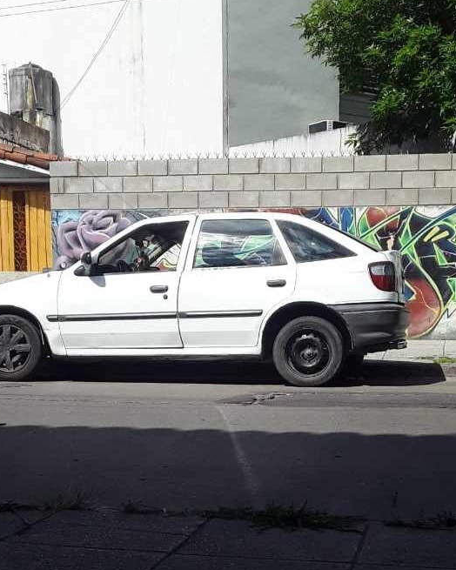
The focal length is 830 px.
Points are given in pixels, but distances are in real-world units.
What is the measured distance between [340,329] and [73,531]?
4975mm

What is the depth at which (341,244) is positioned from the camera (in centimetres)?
873

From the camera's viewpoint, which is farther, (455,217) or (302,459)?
(455,217)

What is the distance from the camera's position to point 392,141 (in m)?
16.7

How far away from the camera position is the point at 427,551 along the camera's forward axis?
3.90 meters

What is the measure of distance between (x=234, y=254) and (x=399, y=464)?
3845mm

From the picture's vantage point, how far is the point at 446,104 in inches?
573

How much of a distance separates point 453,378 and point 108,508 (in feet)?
19.2

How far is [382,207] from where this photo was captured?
1201cm

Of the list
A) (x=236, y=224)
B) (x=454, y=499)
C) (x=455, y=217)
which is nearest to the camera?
(x=454, y=499)

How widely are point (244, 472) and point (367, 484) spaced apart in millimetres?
801

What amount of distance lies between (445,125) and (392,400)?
27.5 ft

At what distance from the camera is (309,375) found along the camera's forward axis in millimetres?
8633

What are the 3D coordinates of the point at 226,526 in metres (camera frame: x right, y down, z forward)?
(-0.01, 1.25, 4.25)

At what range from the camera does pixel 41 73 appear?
89.4 ft

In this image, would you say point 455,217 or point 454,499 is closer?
point 454,499

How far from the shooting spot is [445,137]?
52.8ft

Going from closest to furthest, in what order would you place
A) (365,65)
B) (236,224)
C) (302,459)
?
(302,459), (236,224), (365,65)

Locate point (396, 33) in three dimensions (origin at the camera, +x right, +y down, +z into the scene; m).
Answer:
(2.97, -4.43, 14.94)

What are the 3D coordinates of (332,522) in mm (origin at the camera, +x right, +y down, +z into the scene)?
(549, 1241, 4297)

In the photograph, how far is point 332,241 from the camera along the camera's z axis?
875cm

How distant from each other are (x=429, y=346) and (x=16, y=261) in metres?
7.03

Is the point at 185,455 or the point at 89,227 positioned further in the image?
the point at 89,227
